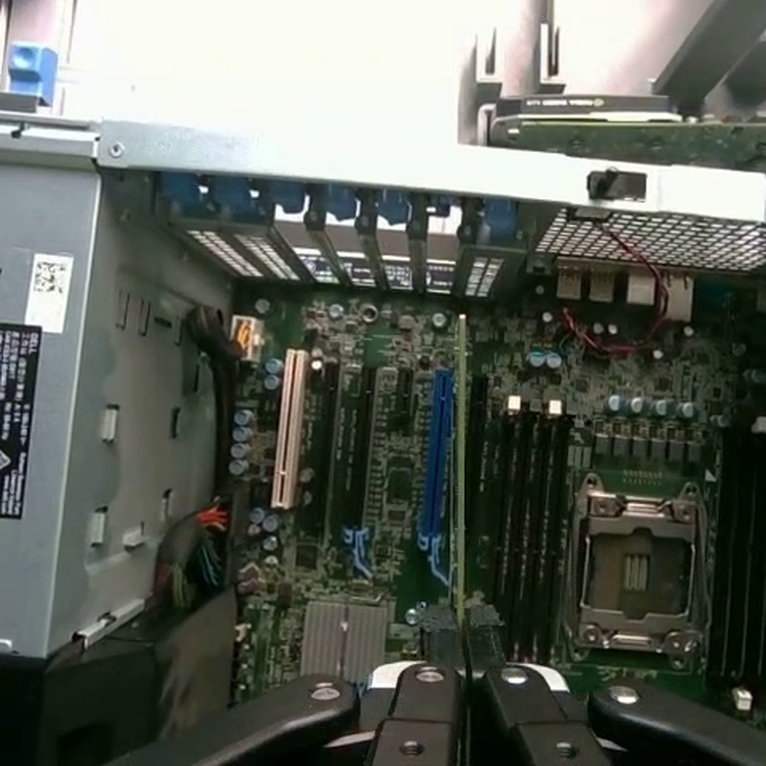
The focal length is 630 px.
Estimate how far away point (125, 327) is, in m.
0.240
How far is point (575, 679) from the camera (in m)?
0.347
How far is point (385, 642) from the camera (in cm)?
34.4
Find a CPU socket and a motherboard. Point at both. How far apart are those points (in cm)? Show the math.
CPU socket: pixel (637, 562), depth ≈ 34.9 cm
Motherboard: pixel (522, 458), depth ≈ 35.3 cm
Offset in the image plane ≈ 8.6 cm
Depth offset = 35.3 − 34.9 = 0.4 cm
Total distance = √(offset in the image plane² + depth offset²) = √(8.6² + 0.4²) = 8.6 cm
